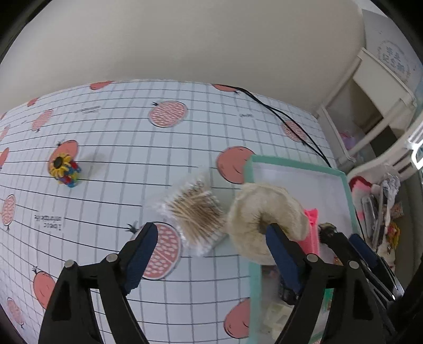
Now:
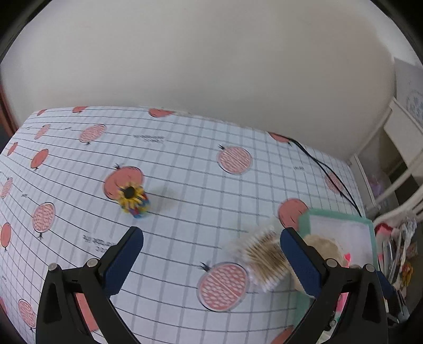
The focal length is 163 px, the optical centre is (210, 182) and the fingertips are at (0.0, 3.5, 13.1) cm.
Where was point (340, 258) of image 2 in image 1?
[294, 212]
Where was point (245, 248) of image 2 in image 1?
[166, 203]
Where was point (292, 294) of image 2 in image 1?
[242, 260]
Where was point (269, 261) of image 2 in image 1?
[196, 217]
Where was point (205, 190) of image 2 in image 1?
[132, 148]
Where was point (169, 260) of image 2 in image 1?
[98, 224]
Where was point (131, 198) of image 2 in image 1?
[59, 167]
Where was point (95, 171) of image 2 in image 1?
[42, 153]
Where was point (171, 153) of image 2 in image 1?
[105, 119]
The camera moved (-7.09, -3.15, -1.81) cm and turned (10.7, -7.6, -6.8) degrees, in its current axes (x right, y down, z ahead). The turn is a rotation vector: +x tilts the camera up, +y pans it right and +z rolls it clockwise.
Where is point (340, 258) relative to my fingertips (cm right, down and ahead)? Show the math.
Match in image 1: (294, 212)
Lens distortion: too large to triangulate
Estimated depth ≈ 14.3 cm
Right of the camera ≈ 17.0 cm
Down from the camera ≈ 9.9 cm
From the fingertips = (right, down, depth) - fingertips = (17.0, 9.9, 14.3) - (0.0, 3.5, 13.1) = (17.0, 6.4, 1.2) cm
If I closed now, would that point be between the fingertips? no
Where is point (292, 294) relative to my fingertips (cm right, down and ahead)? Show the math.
Match in image 1: (242, 260)
Lens distortion: too large to triangulate
Estimated depth ≈ 17.3 cm
Right of the camera ≈ 12.0 cm
Down from the camera ≈ 16.3 cm
From the fingertips = (right, down, depth) - fingertips = (12.0, 16.3, 17.3) - (0.0, 3.5, 13.1) = (12.0, 12.8, 4.2) cm
If I closed now, would that point be between the fingertips? no
